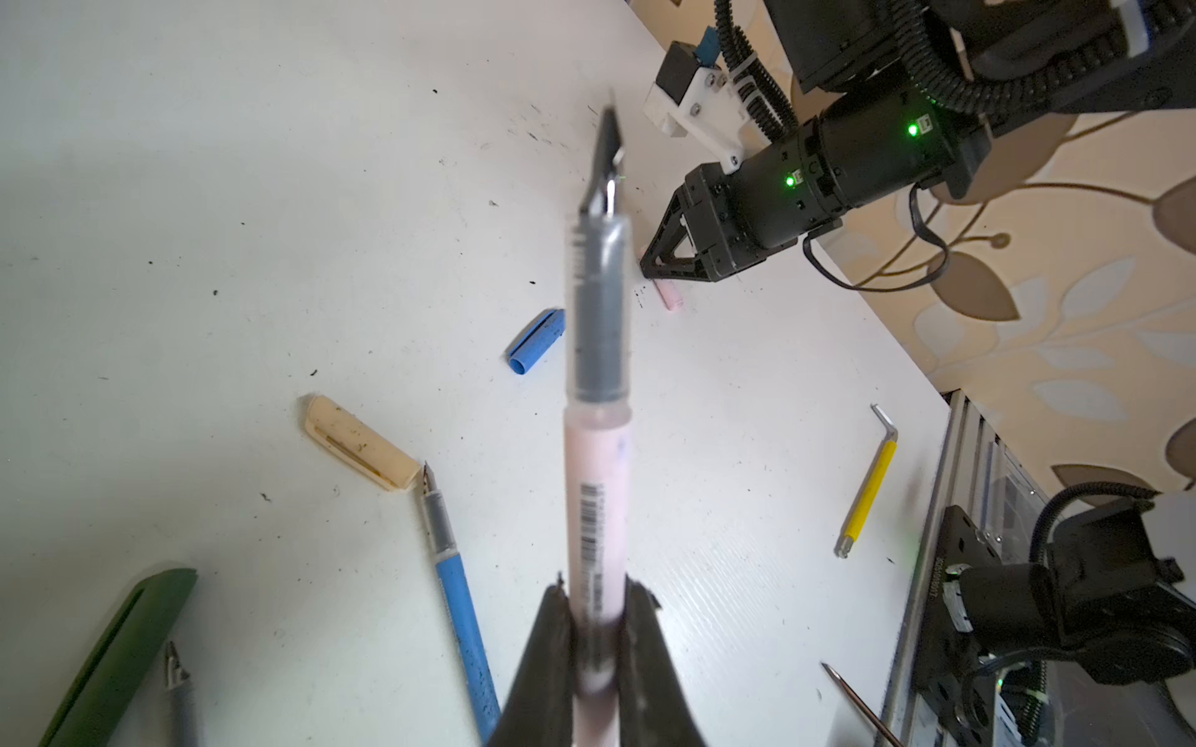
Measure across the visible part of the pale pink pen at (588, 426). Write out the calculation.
Actual size ≈ 1.1 cm
Edges: (564, 426), (630, 426)
Apparent size = 630 - 564 = 66 px
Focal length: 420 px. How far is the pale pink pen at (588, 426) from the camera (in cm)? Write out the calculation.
Depth = focal length · actual size / apparent size = 420 · 1.1 / 66 = 7.0 cm
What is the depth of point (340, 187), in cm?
26.0
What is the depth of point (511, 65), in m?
0.395
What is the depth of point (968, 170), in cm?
20.0
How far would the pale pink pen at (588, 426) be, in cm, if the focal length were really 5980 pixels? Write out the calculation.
Depth = focal length · actual size / apparent size = 5980 · 1.1 / 66 = 99.7 cm
